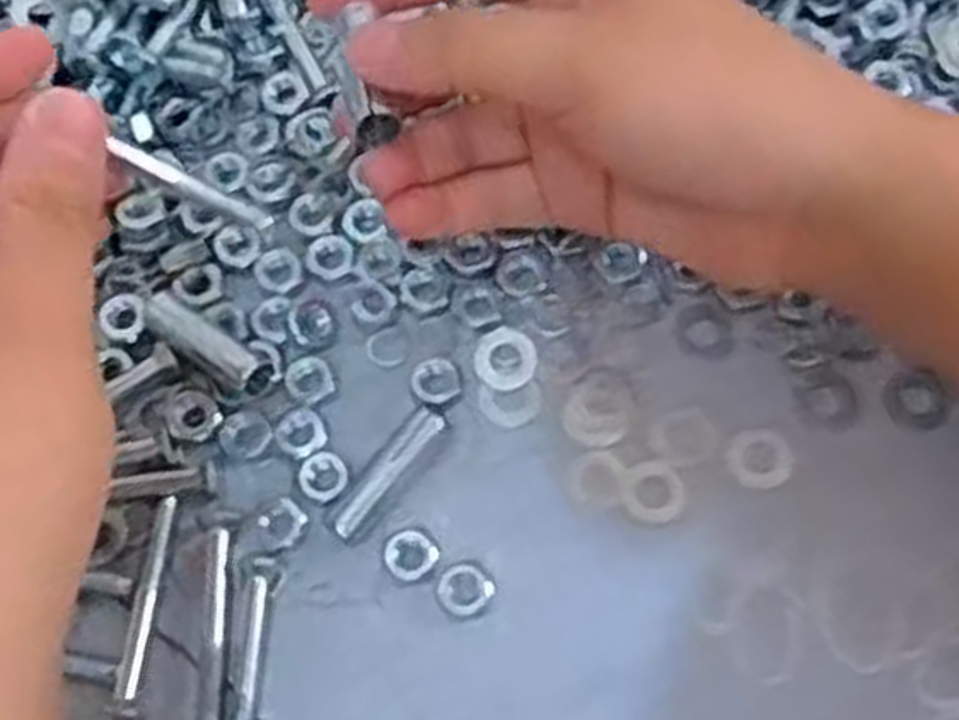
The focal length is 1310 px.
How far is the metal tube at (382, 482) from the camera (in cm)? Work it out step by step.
Edges: (440, 413), (335, 534)
Actual size ≈ 4.1 cm
Apparent size = √((440 - 335)² + (534 - 413)²) = 160 px
Depth = focal length · actual size / apparent size = 1310 · 4.1 / 160 = 33.6 cm
